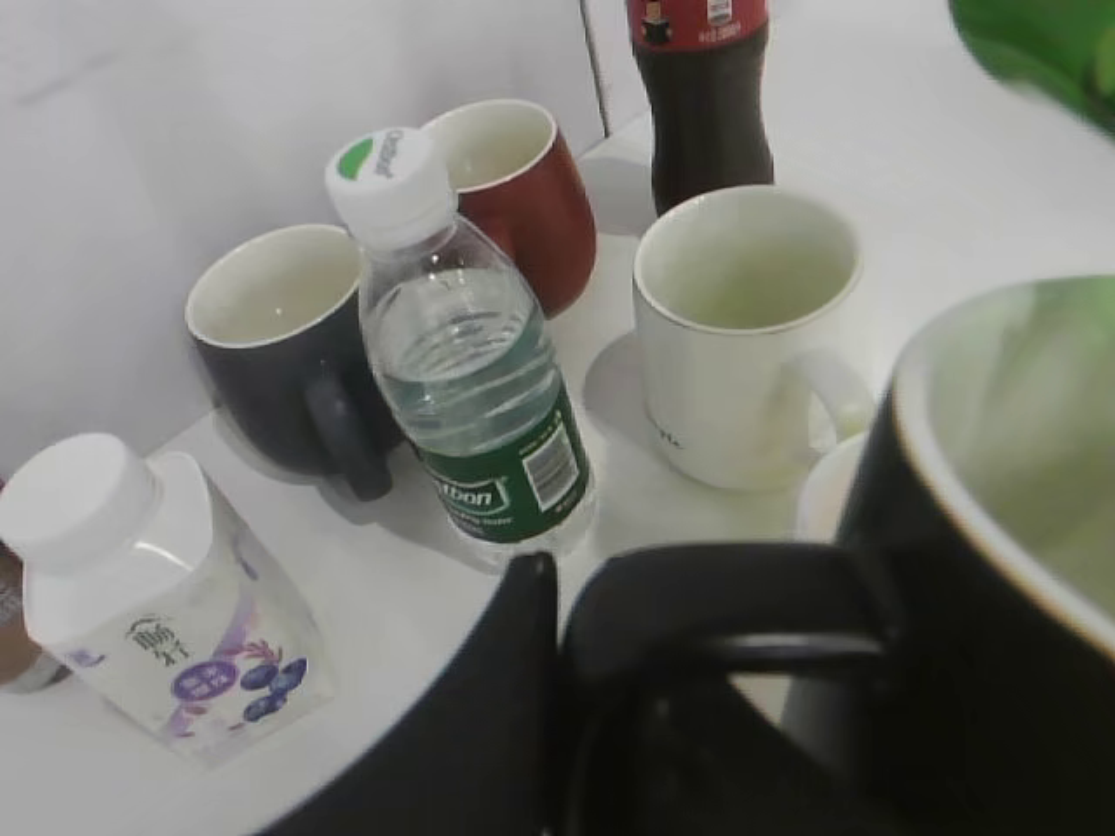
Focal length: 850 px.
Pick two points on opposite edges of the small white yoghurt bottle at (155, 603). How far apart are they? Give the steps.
True span: about 12.5 cm
Endpoints: (37, 455), (264, 738)
Span in the image = sqrt((264 - 37)^2 + (738 - 455)^2) = 363 px
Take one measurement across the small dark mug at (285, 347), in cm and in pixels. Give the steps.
True span: about 10.9 cm
Endpoints: (259, 235), (315, 476)
Span in the image = sqrt((315 - 259)^2 + (476 - 235)^2) = 247 px
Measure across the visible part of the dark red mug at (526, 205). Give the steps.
True span: about 11.0 cm
Endpoints: (481, 102), (570, 305)
Span in the image = sqrt((570 - 481)^2 + (305 - 102)^2) = 222 px
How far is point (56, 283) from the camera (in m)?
0.362
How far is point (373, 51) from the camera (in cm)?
41.6
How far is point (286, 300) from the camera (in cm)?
38.4
